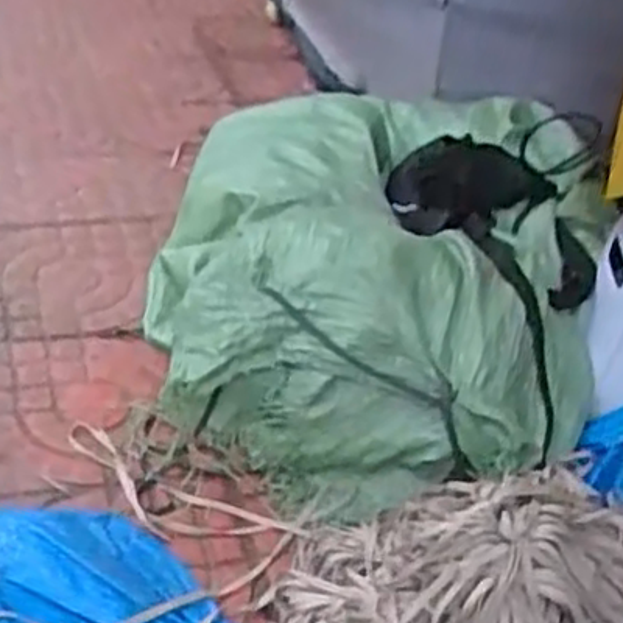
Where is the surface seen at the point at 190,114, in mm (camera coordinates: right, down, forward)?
(-223, -361, 1927)

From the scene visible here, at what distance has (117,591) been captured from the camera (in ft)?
3.01

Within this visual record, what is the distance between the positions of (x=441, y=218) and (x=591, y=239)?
0.21m

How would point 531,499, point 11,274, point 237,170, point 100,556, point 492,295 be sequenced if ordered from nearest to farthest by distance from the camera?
1. point 531,499
2. point 100,556
3. point 492,295
4. point 237,170
5. point 11,274

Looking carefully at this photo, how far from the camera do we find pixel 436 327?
103.4 cm

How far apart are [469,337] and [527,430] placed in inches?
4.33

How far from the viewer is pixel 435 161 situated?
1224 millimetres

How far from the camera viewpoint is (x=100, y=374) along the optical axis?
47.15 inches

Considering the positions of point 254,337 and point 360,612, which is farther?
point 254,337

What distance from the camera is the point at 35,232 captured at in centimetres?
143.8

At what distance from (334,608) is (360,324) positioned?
281 mm

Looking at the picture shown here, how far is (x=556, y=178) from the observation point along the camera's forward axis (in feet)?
4.02

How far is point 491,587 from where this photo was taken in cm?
80.8

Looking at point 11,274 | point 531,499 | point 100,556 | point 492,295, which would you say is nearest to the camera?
point 531,499

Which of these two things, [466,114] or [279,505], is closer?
[279,505]

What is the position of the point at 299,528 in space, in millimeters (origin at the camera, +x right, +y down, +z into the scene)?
(-12, 220, 1018)

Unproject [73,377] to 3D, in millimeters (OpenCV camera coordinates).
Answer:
(-277, 78, 1188)

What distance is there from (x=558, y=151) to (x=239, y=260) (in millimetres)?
450

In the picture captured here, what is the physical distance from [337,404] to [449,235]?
0.765 ft

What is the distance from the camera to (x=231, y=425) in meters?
1.07

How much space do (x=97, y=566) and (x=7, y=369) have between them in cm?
32.7

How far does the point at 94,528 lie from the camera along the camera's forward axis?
3.226 feet

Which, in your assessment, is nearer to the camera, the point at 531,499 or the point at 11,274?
the point at 531,499
